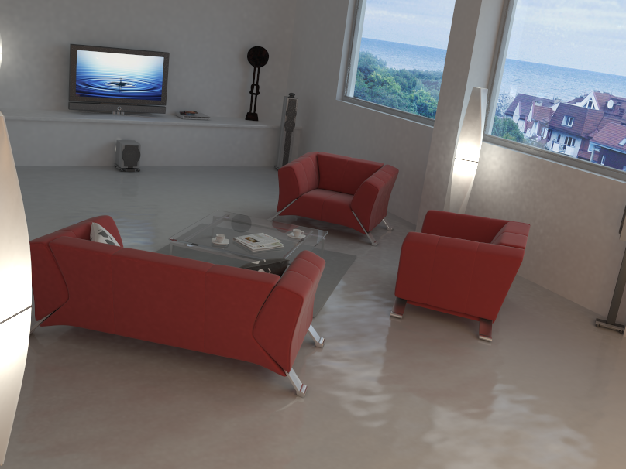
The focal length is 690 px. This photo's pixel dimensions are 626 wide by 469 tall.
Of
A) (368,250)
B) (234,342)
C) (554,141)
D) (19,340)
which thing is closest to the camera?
(19,340)

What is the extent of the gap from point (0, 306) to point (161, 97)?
25.6 feet

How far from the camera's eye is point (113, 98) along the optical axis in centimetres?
946

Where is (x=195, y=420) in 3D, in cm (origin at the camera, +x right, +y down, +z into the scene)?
(-66, 104, 385)

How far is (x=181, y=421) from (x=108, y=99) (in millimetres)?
6652

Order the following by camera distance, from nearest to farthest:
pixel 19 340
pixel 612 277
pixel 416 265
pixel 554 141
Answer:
pixel 19 340 < pixel 416 265 < pixel 612 277 < pixel 554 141

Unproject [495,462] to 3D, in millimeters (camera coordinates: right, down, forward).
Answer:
(1006, 1259, 3853)

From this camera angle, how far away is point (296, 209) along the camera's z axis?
755 centimetres

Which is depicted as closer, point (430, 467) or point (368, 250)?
point (430, 467)

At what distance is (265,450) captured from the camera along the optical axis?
3.67m

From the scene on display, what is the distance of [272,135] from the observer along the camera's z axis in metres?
10.5

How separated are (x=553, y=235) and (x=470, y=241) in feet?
5.35

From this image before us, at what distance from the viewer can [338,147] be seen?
9.79 metres

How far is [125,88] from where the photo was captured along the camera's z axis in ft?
31.2

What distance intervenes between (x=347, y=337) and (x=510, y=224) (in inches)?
74.6

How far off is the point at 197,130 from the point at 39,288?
5844mm

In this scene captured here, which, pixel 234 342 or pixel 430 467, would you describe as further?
pixel 234 342

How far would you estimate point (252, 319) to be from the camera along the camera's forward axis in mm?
4094

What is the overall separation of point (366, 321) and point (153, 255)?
6.50ft

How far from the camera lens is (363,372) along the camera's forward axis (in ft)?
15.2

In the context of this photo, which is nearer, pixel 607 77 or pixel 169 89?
pixel 607 77

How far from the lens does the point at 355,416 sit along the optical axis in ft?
13.5

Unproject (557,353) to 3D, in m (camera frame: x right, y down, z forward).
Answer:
(1.87, 0.91, 5.35)
